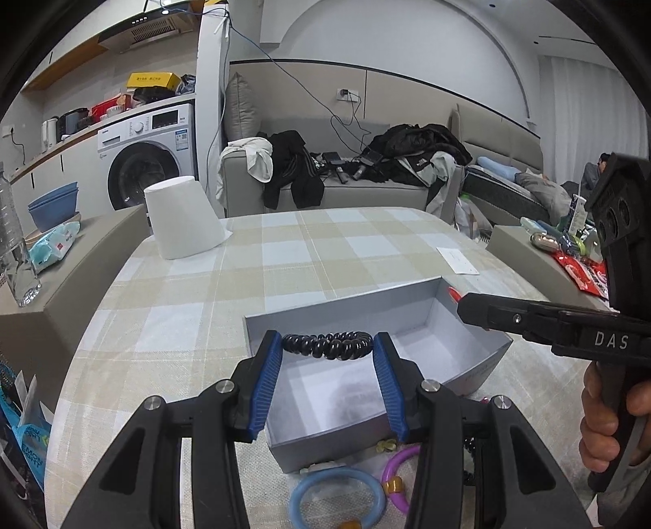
The estimated depth of the point at column 367, row 116 from the camera is 161.5cm.
The point at column 270, row 198 lies at roughly 108.1cm from the camera.
In camera coordinates, the point at column 468, row 337 has a depth of 19.2cm.
In the depth comparison of the point at column 345, row 106 and the point at column 514, row 148, the closer one is the point at column 345, row 106.
Of the point at column 535, row 325 and the point at column 293, row 399, the shallower in depth is the point at column 535, row 325.
